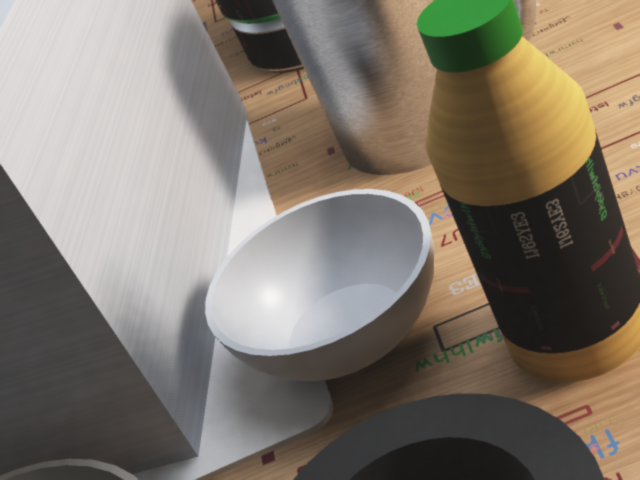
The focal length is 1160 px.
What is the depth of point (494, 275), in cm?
39.2
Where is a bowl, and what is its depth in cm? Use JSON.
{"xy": [324, 285], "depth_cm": 49.5}
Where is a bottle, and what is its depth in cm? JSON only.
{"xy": [529, 193], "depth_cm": 36.2}
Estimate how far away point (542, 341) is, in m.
0.402
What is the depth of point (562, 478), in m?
0.350
